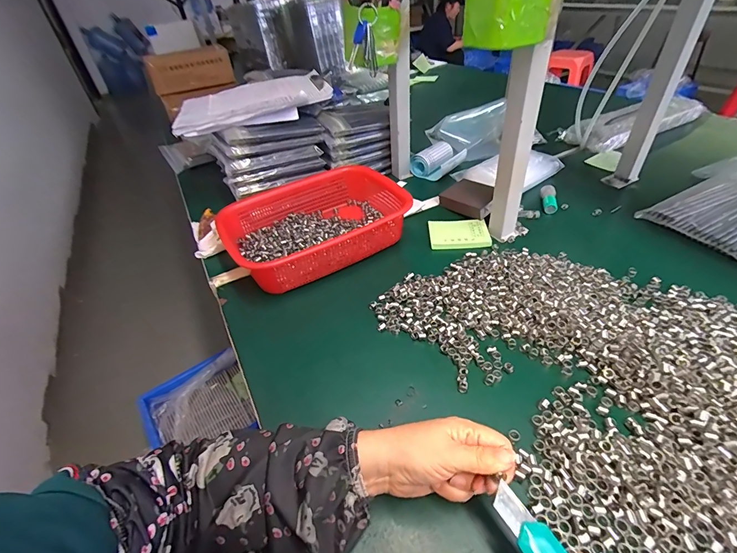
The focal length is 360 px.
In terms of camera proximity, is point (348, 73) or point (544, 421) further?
point (348, 73)

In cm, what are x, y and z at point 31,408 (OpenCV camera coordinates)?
(-147.9, 57.9, 160.1)

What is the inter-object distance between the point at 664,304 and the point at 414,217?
38.5 cm

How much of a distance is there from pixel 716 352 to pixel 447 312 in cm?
29.4

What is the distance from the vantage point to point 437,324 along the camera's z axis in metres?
0.46

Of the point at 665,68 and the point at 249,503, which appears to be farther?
the point at 665,68

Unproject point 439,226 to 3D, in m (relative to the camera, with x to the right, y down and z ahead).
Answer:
(0.124, -0.088, 0.629)

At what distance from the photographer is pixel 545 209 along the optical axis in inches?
25.53

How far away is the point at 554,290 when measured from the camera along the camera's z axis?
1.547ft

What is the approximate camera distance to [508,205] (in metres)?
0.56

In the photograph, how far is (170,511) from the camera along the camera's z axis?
26.8 centimetres

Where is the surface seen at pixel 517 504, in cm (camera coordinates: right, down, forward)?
(10.6, 16.3, 26.0)

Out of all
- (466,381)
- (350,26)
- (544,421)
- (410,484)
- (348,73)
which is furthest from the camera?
(348,73)

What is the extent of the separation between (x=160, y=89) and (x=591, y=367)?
158.4 cm

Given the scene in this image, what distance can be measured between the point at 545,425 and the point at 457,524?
0.12 metres

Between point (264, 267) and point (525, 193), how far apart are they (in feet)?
1.76

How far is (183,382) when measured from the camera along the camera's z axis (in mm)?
1120

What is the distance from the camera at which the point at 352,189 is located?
2.299ft

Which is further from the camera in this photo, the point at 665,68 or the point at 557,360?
the point at 665,68

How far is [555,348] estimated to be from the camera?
0.42m

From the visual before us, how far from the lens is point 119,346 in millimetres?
1846

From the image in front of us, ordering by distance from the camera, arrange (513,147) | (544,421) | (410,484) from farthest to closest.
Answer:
(513,147) → (544,421) → (410,484)

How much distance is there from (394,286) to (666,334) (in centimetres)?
32.7
